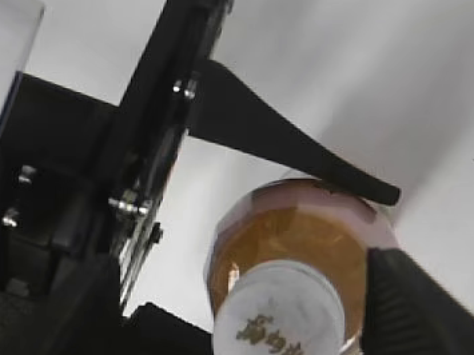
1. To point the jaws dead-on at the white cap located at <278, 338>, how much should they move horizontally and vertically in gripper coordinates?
Right: 0.8 cm, down: 2.4 cm.
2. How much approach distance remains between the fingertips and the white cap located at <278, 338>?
1.9 cm.
